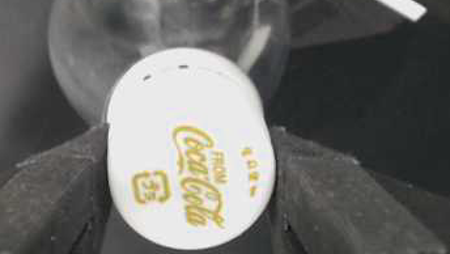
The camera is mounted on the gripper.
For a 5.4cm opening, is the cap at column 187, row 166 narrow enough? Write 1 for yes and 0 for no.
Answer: 1
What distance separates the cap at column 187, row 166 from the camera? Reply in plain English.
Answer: In this image, the depth of the cap at column 187, row 166 is roughly 14.2cm.
